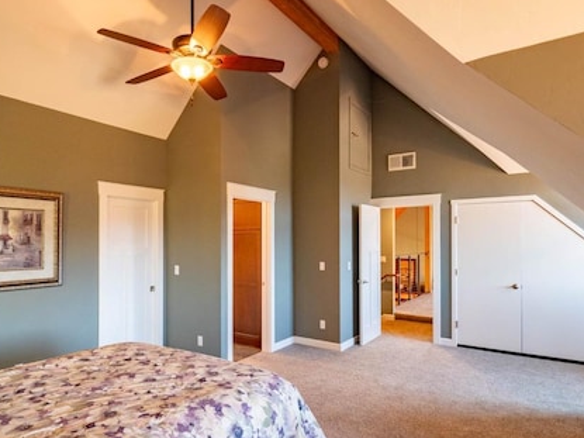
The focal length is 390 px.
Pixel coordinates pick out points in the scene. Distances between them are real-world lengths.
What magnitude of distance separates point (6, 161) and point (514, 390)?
488 cm

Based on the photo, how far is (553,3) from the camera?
142 cm

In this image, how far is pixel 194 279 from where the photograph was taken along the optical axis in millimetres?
4224

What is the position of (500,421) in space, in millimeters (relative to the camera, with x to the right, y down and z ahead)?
(1557, 1549, 3042)

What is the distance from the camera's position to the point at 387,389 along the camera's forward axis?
3639 mm

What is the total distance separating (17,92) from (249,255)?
10.4ft

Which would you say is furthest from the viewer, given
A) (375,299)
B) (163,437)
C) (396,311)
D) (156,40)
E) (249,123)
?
(396,311)

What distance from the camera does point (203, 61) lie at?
2.65m

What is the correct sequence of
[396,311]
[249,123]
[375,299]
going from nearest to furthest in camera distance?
[249,123], [375,299], [396,311]

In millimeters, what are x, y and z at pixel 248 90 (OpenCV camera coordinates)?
(-532, -1458, 4591)

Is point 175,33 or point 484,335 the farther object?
point 484,335

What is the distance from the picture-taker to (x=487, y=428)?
9.58 ft

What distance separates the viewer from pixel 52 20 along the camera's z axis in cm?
293

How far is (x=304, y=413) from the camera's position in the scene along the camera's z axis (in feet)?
6.44

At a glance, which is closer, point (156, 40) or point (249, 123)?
point (156, 40)

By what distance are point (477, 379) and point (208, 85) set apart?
3.72m

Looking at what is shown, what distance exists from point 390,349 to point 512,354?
138 cm

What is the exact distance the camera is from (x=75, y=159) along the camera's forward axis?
3.56 metres

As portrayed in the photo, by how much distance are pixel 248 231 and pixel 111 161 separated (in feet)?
6.71

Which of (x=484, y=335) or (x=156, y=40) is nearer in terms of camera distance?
(x=156, y=40)

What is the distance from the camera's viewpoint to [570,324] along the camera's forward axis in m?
4.64

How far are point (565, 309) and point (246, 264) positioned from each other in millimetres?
3737

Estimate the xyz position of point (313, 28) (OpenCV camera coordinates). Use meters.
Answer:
(0.20, -2.10, 4.59)
